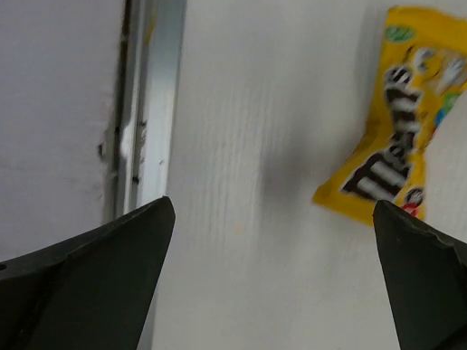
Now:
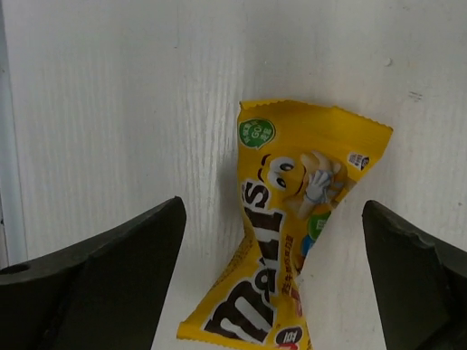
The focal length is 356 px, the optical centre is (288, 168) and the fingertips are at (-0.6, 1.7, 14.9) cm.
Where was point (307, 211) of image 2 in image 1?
[443, 89]
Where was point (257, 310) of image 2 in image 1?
[393, 169]
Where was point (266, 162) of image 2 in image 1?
[411, 52]
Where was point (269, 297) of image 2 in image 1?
[404, 159]
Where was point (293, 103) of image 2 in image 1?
[432, 13]
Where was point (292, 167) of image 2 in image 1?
[432, 56]
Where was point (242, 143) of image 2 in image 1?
[387, 40]
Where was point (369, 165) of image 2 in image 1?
out of view
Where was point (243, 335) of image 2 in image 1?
[378, 192]
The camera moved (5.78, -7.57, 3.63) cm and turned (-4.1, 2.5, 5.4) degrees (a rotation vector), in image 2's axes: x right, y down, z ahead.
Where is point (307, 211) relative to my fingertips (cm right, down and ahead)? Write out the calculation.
In image 1: (443, 89)
Lens distortion: small
Corrected for the turn = (443, 89) rotated by (4.1, -2.5, -5.4) degrees = (418, 50)
Disparity in y = 50 − 211 = -161 px
Pixels from centre = 50 − 168 = -118 px
Depth = (focal length × move down − pixels from centre × move ahead) / disparity = (356 × (-7.57) − (-118) × 3.63) / (-161) = (-2694.92 − (-428.34)) / (-161) = -2266.58 / (-161) = 14.1 cm
Right of the camera = (x − centre x) × depth / focal length = (307 − 288) × 14.1 / 356 = 0.8 cm
Down from the camera = (y − centre y) × depth / focal length = (211 − 168) × 14.1 / 356 = 1.7 cm
Offset = (right, down, depth) − fingertips = (0.8, 1.7, 14.1) − (-0.6, 1.7, 14.9) = (1.4, 0.0, -0.8) cm
Between the fingers? yes
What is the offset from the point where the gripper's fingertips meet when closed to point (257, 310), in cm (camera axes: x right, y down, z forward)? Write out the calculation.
In image 1: (393, 169)
Lens distortion: small
Corrected for the turn = (393, 169) rotated by (4.1, -2.5, -5.4) degrees = (375, 135)
Disparity in y = 135 − 310 = -175 px
Pixels from centre = 135 − 168 = -33 px
Depth = (focal length × move down − pixels from centre × move ahead) / disparity = (356 × (-7.57) − (-33) × 3.63) / (-175) = (-2694.92 − (-119.79)) / (-175) = -2575.13 / (-175) = 14.7 cm
Right of the camera = (x − centre x) × depth / focal length = (257 − 288) × 14.7 / 356 = -1.3 cm
Down from the camera = (y − centre y) × depth / focal length = (310 − 168) × 14.7 / 356 = 5.9 cm
Offset = (right, down, depth) − fingertips = (-1.3, 5.9, 14.7) − (-0.6, 1.7, 14.9) = (-0.7, 4.2, -0.2) cm
Between the fingers? no
